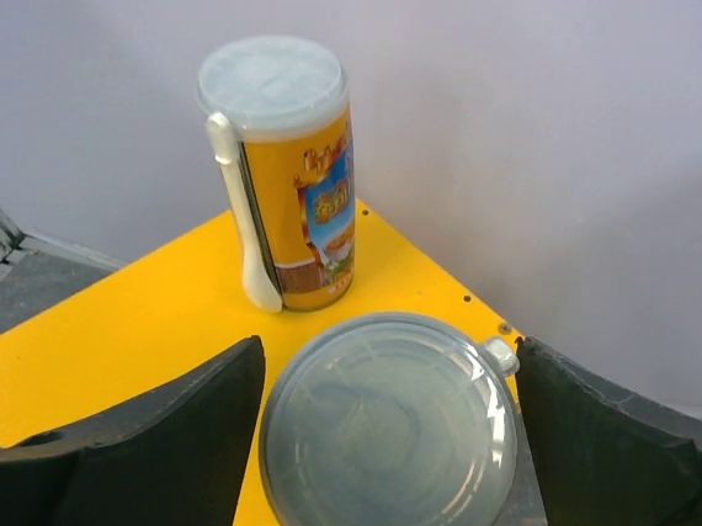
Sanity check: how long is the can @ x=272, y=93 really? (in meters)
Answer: Roughly 0.148 m.
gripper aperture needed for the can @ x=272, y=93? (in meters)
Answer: 0.061 m, roughly.
